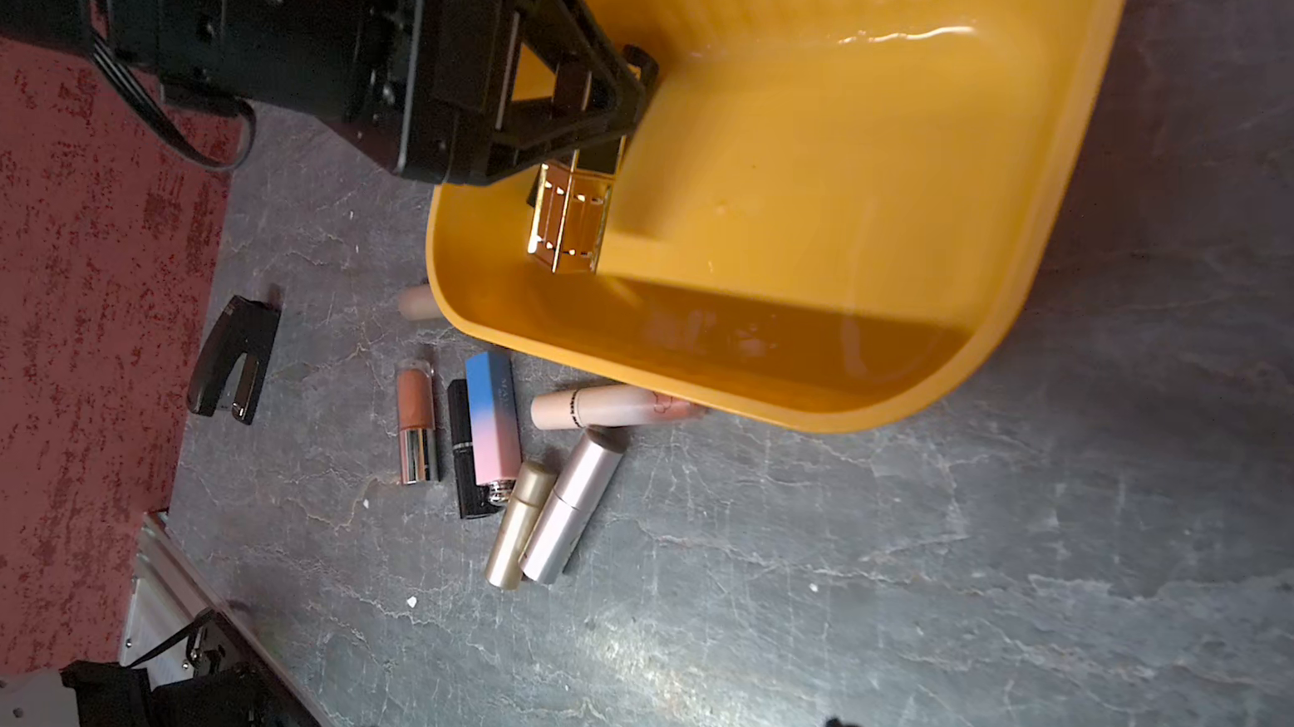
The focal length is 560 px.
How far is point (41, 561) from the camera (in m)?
0.58
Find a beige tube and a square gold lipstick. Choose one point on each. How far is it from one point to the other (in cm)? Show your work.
Beige tube: at (613, 406), depth ≈ 26.8 cm
Square gold lipstick: at (568, 215), depth ≈ 23.1 cm
Gap in the image plane ≈ 7.4 cm
Depth gap = 26.8 - 23.1 = 3.7 cm
Straight-line distance = sqrt(gap in the image plane^2 + depth gap^2) = sqrt(7.4^2 + 3.7^2) = 8.3 cm
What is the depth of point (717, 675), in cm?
24.8
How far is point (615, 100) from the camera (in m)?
0.20
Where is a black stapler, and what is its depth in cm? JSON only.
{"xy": [245, 333], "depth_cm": 48.0}
